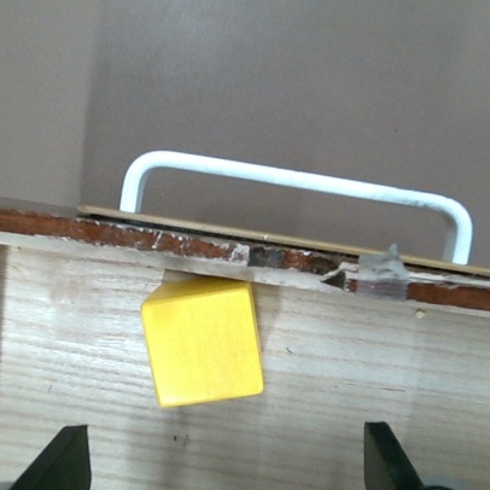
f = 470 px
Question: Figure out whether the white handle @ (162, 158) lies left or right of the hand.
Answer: left

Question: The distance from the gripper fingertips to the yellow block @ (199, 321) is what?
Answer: 5.4 centimeters

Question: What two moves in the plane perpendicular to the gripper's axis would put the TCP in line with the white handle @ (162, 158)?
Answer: left 3.2 centimeters / up 10.1 centimeters

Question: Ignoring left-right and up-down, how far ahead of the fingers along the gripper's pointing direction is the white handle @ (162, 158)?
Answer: 6.2 centimeters

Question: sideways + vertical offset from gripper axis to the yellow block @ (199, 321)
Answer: left 1.4 centimeters / up 2.9 centimeters

